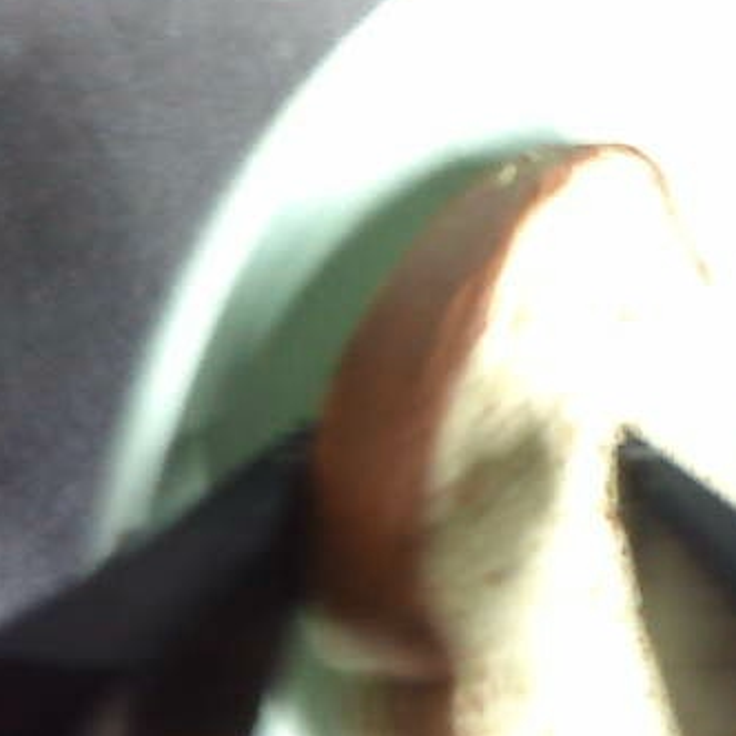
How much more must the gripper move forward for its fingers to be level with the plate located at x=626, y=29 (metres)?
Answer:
The plate located at x=626, y=29: 0.061 metres.
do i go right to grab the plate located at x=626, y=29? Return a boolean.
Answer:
True
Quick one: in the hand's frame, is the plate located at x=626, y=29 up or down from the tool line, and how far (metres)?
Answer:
Shift 0.047 metres up.
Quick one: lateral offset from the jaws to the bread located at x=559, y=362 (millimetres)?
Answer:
Looks like 12 millimetres right.
